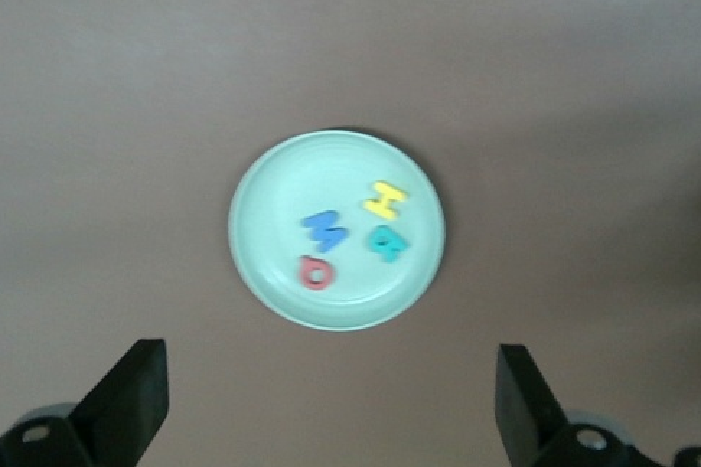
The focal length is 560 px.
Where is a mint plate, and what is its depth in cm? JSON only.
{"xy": [276, 206], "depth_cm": 54.5}
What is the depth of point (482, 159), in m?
0.534
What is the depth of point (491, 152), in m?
0.533
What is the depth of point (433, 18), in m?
0.507
